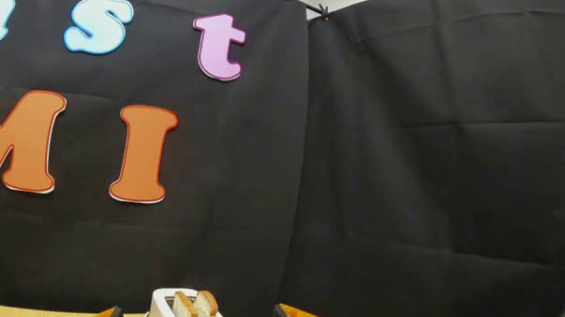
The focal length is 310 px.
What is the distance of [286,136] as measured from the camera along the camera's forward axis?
107.0 centimetres

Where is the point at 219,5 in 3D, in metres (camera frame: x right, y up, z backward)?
(-0.181, 0.623, -0.925)

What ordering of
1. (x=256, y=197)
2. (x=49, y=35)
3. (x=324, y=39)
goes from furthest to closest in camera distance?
(x=324, y=39) → (x=256, y=197) → (x=49, y=35)

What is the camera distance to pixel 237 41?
957 mm

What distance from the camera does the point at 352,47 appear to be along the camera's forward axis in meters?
1.043

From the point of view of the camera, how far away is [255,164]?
0.994 m

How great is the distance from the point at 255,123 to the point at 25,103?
712 mm

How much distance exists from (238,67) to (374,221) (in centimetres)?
69.1

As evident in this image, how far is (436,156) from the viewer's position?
767 mm

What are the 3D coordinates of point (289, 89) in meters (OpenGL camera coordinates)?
(0.037, 0.287, -1.087)

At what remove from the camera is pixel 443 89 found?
780 millimetres

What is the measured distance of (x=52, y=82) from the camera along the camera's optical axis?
1.983 ft

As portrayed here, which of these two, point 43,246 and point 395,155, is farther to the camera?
point 395,155

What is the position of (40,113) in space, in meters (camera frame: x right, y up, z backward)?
(-0.612, 0.151, -0.587)

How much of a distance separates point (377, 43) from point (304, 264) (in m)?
0.901

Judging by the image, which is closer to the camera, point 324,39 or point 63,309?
point 63,309

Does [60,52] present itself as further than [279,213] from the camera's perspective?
No

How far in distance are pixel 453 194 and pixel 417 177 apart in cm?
12.5

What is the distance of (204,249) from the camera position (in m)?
0.890

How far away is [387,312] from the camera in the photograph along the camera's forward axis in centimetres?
71.3

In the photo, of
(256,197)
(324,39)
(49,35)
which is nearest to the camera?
(49,35)

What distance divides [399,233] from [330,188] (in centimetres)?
29.7

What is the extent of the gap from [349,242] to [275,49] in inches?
31.30
